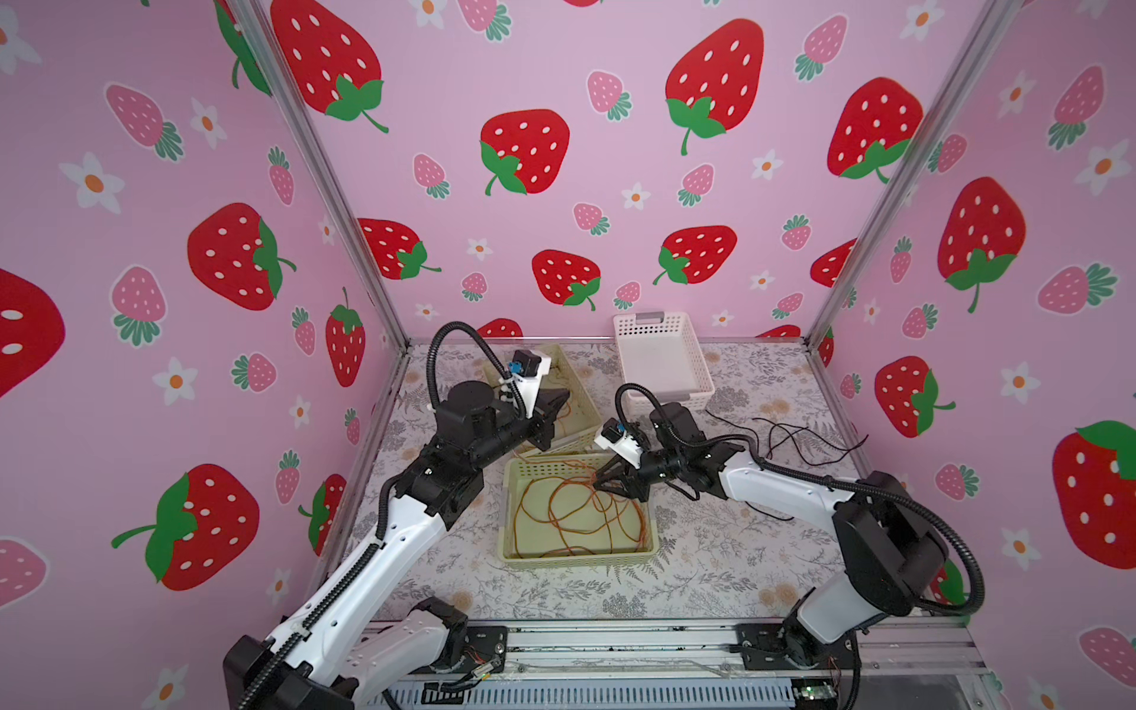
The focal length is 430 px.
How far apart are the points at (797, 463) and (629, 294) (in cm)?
58.3
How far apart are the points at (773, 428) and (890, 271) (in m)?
0.434
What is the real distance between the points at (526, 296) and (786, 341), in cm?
75.8
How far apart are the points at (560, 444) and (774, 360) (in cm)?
66.3
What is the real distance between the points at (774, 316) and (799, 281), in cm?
12.2
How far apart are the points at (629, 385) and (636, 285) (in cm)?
55.1
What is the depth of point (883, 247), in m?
0.989
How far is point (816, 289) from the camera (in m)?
1.143
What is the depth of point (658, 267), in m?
1.093
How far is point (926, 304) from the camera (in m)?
0.856
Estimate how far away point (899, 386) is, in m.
0.934
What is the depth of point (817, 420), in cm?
106.8
